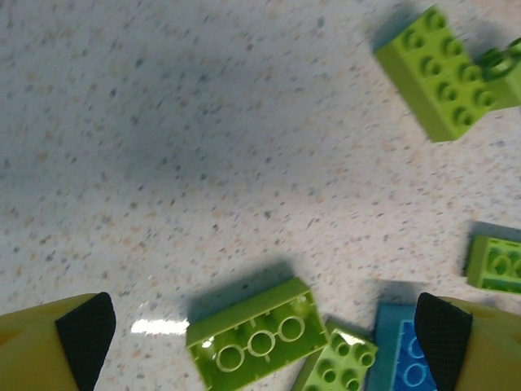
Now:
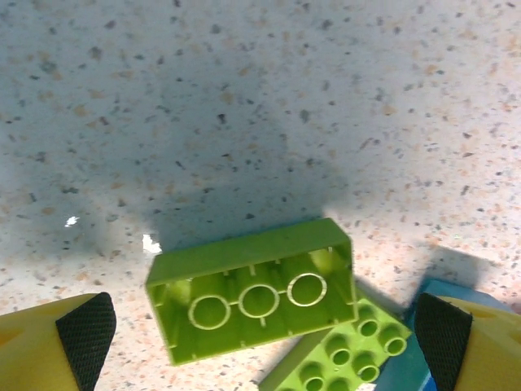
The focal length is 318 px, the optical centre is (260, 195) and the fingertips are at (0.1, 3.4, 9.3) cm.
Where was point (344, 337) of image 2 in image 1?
[329, 361]
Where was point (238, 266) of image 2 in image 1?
[243, 321]
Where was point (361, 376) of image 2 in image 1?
[349, 388]
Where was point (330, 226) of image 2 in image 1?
[299, 282]
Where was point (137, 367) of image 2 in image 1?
out of view
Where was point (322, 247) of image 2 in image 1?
[295, 297]
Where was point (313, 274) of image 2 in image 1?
[293, 317]
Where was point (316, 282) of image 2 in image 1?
[296, 322]
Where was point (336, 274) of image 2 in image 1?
[311, 314]
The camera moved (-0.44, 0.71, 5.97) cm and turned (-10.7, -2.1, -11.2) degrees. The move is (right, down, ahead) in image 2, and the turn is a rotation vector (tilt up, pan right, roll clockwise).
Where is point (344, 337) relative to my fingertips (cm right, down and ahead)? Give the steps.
Same point in image 1: (329, 361)
Lens distortion: small
With the camera's turn undone = (329, 361) rotated by (10.7, 2.1, 11.2) degrees = (310, 303)
Shift in x = 310 - 344 = -34 px
Pixels from centre = 310 - 260 = 50 px
Depth = (focal length * move right - pixels from centre * move ahead) / shift = (318 * (-0.44) - 50 * 5.97) / (-34) = (-139.92 - 298.5) / (-34) = -438.42 / (-34) = 12.9 cm
Right of the camera = (x - centre x) * depth / focal length = (344 - 260) * 12.9 / 318 = 3.4 cm
Down from the camera = (y - centre y) * depth / focal length = (337 - 195) * 12.9 / 318 = 5.8 cm
From the fingertips = (right, down, depth) - fingertips = (3.4, 5.8, 12.9) - (0.1, 3.4, 9.3) = (3.3, 2.4, 3.6) cm
Would the fingertips close on that exact spot? no
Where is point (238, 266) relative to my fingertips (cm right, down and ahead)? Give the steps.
Same point in image 1: (243, 321)
Lens distortion: small, but the parallax is too slight for a reliable depth
Depth ≈ 9.5 cm
Right of the camera = (x - centre x) * depth / focal length = (238 - 260) * 9.5 / 318 = -0.7 cm
Down from the camera = (y - centre y) * depth / focal length = (266 - 195) * 9.5 / 318 = 2.1 cm
From the fingertips = (right, down, depth) - fingertips = (-0.7, 2.1, 9.5) - (0.1, 3.4, 9.3) = (-0.8, -1.3, 0.2) cm
Would the fingertips close on that exact spot? maybe
